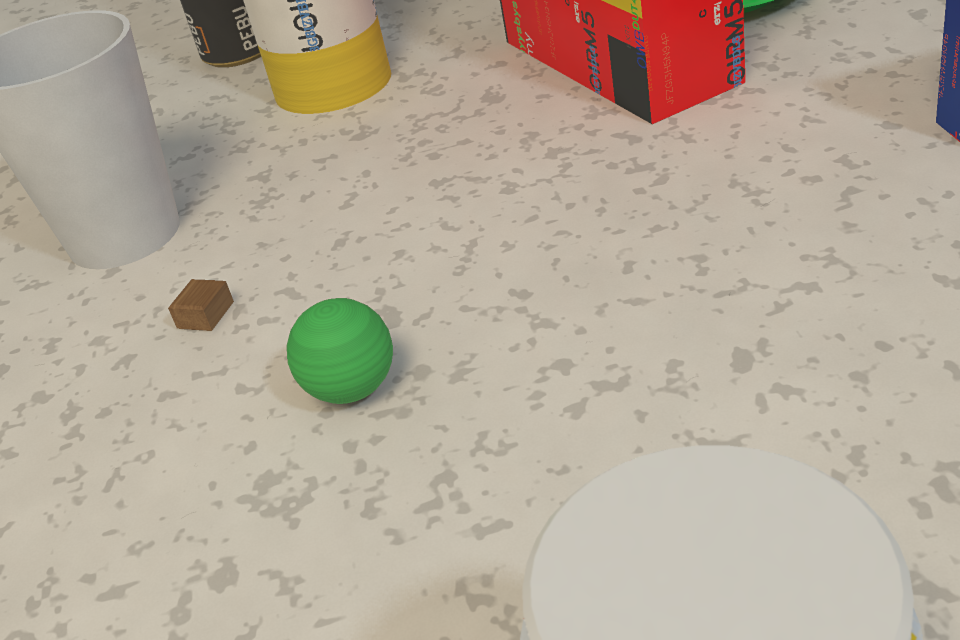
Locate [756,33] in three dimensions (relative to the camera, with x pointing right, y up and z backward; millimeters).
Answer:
(164, 170, -657)

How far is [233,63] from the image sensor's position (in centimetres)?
75.2

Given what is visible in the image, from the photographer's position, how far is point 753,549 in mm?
225

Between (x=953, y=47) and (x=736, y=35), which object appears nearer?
(x=953, y=47)

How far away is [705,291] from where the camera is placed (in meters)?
0.47

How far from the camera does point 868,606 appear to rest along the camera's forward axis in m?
0.21

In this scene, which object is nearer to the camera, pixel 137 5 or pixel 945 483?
pixel 945 483

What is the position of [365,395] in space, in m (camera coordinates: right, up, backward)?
(-0.046, -0.030, -0.443)

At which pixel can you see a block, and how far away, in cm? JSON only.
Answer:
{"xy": [201, 304], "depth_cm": 50.5}

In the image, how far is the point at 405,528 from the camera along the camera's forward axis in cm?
39.4

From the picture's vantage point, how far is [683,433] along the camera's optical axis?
407 mm

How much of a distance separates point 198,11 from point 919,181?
470 mm

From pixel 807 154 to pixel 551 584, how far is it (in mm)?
374

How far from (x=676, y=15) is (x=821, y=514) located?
391 mm

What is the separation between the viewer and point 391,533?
0.39m

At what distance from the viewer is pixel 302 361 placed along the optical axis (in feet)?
1.41

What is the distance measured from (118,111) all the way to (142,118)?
0.062ft

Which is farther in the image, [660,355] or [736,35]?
[736,35]
